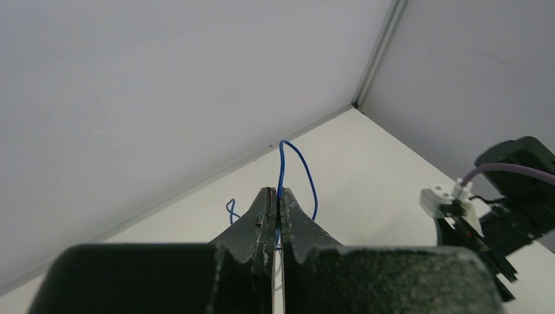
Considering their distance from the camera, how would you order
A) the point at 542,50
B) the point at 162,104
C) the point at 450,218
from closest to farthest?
the point at 450,218 < the point at 162,104 < the point at 542,50

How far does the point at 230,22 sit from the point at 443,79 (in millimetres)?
560

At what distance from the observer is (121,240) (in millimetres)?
561

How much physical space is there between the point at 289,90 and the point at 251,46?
18.4 centimetres

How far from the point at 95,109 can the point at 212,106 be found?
196 mm

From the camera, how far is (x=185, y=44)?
0.43 meters

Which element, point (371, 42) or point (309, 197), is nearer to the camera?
point (309, 197)

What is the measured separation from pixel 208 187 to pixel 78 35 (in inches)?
15.68

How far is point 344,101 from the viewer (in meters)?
0.90

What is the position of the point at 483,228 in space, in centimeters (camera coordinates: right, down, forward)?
(26.6, 9.3, 36.1)

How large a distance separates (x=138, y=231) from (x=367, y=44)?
2.363 feet

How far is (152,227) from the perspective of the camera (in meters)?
0.58

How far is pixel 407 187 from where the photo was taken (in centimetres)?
72.3

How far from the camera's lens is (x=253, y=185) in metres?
0.68

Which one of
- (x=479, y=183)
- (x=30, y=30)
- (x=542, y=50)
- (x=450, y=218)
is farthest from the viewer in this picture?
(x=479, y=183)

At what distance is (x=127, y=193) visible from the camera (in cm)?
54.9

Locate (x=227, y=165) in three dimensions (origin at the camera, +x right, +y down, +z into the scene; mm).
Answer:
(-122, 20, 707)

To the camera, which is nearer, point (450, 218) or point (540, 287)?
point (450, 218)

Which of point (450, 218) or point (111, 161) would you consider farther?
point (111, 161)

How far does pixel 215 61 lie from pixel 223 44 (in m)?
0.03

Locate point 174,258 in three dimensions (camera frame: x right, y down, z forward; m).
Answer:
(-0.012, 0.012, 0.033)

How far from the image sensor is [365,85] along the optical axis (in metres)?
0.90

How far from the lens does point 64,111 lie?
37.6 centimetres
